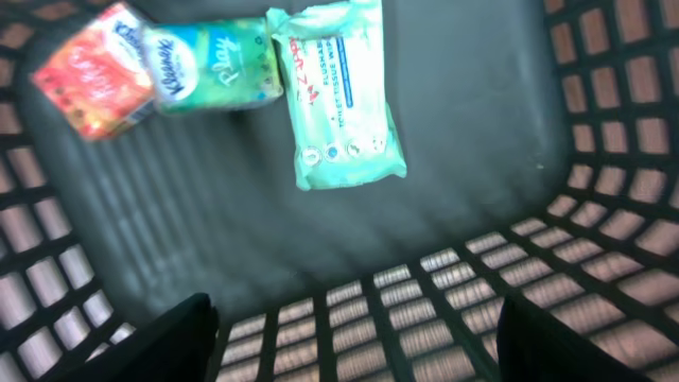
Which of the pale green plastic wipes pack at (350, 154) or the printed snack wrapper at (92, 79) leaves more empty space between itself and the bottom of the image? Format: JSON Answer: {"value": "the printed snack wrapper"}
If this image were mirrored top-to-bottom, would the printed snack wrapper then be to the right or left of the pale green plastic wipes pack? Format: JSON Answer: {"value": "left"}
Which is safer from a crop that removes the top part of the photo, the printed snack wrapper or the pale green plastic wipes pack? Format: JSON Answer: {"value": "the pale green plastic wipes pack"}
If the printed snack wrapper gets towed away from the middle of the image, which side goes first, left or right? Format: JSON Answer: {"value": "left"}
